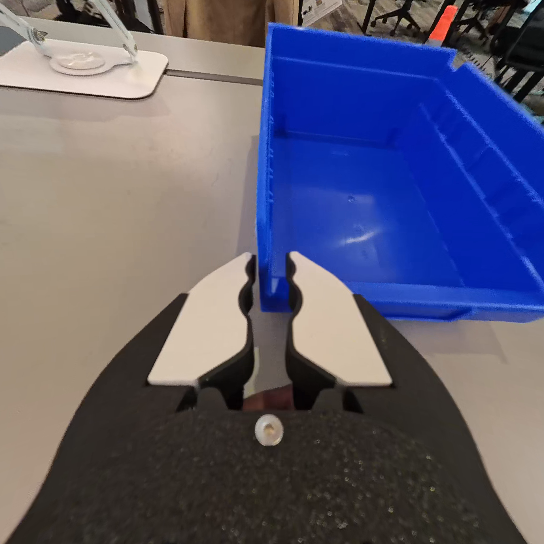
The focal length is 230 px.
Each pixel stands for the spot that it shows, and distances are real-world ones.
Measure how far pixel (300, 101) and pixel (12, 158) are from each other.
~33.2 cm

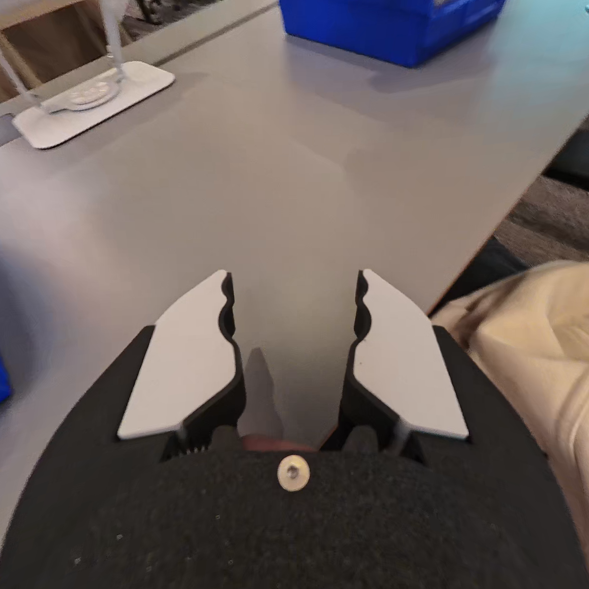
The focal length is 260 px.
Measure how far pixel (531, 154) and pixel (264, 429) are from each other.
~30.4 cm

